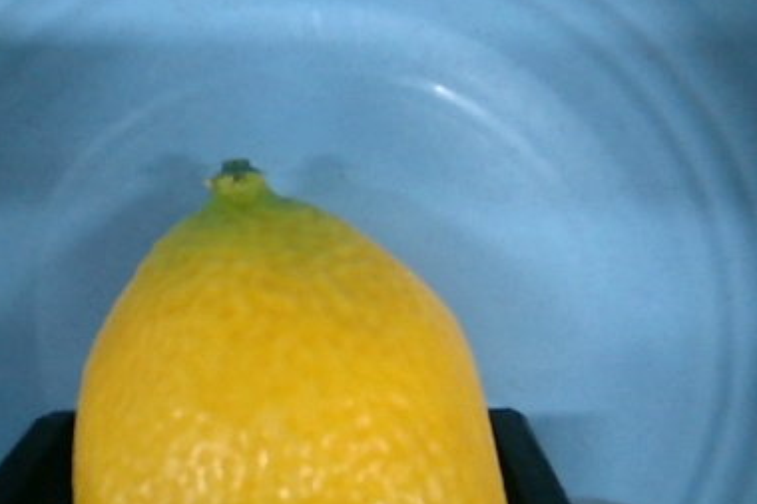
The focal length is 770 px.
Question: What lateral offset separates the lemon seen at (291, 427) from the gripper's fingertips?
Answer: 5 mm to the right.

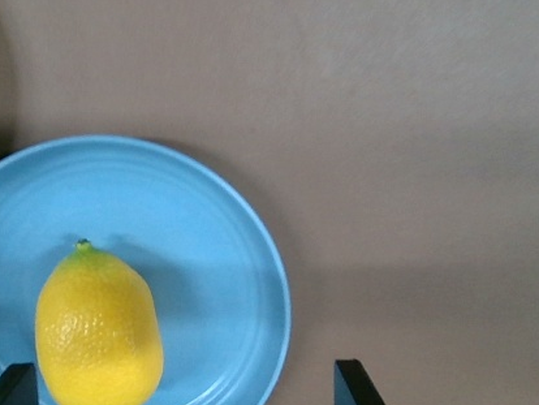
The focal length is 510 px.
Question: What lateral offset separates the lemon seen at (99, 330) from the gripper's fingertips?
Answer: 44 mm to the left.

